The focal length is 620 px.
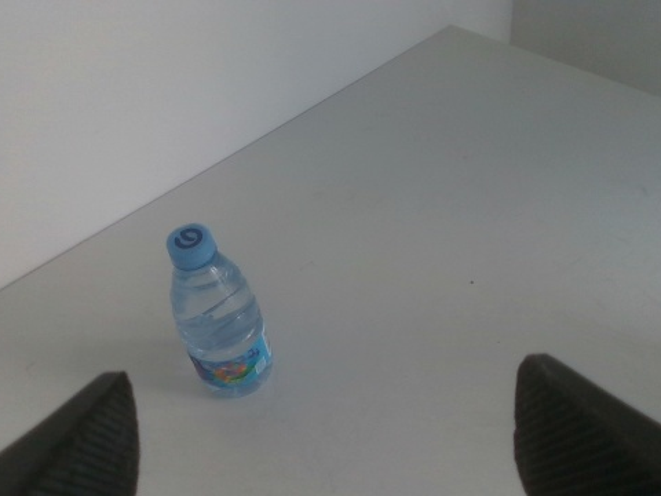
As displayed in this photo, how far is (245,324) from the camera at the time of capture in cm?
47.3

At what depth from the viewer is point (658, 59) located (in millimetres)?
882

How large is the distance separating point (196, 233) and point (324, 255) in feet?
0.710

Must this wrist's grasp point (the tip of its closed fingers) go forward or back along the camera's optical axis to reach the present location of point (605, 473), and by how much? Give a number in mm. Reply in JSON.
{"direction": "back", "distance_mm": 31}

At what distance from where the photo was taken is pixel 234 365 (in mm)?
491

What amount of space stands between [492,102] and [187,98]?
0.364m

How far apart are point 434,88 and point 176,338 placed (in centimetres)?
46.3

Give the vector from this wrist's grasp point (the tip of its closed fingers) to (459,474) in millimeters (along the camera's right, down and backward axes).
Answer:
(91, 131, -332)

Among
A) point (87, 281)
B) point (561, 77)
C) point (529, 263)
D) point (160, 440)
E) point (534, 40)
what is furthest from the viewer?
point (534, 40)

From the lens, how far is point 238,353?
0.483 meters

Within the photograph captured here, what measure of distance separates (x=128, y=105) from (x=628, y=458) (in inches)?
24.99

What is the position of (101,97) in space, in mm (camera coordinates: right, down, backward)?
(-228, -150, -616)

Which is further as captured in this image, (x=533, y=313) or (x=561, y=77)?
(x=561, y=77)

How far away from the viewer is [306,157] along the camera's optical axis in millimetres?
749

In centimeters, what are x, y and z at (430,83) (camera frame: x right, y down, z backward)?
(13.0, -21.5, -82.2)

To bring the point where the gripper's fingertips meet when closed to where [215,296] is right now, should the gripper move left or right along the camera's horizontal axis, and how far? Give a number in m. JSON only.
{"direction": "left", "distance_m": 0.083}

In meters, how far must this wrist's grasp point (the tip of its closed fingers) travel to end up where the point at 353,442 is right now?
0.378

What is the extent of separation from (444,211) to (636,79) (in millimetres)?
479

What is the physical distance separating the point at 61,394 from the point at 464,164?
0.468 metres

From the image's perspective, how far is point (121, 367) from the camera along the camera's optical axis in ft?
1.838

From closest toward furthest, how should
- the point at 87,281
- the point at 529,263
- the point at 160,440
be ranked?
the point at 160,440, the point at 529,263, the point at 87,281

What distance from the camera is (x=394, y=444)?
0.474 metres

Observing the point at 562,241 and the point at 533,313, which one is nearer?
the point at 533,313

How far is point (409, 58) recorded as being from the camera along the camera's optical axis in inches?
34.55

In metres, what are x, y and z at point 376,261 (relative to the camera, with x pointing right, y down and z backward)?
(0.045, 0.013, -0.611)

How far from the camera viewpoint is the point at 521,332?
0.531m

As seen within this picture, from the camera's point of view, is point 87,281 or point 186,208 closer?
point 87,281
